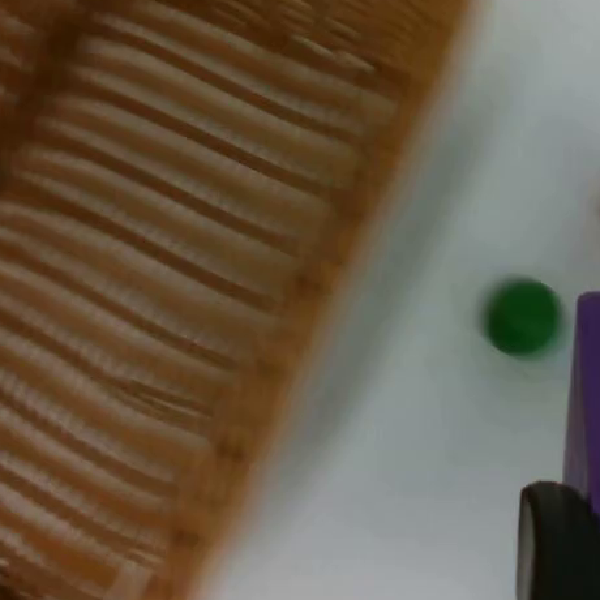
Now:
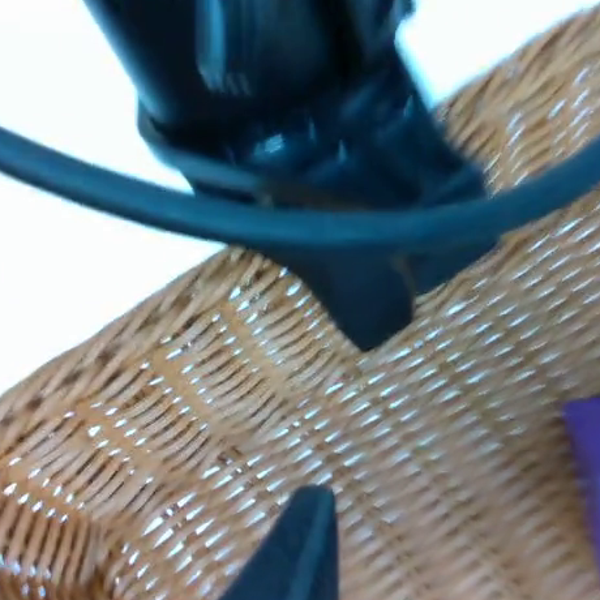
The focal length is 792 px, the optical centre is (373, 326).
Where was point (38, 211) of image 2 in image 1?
out of view
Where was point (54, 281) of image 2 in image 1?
out of view
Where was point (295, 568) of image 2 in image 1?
on the gripper
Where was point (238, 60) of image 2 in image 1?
moved
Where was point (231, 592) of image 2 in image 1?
on the gripper
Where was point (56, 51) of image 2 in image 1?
out of view
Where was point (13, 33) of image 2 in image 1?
out of view
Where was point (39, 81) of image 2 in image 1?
out of view
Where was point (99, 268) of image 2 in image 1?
out of view
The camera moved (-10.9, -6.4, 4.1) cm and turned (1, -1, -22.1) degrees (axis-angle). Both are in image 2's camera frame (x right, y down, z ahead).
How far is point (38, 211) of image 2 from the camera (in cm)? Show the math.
In image 1: out of view, so can't triangulate
Depth ≈ 45.8 cm
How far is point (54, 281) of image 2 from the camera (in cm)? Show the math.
In image 1: out of view, so can't triangulate
Depth ≈ 44.4 cm
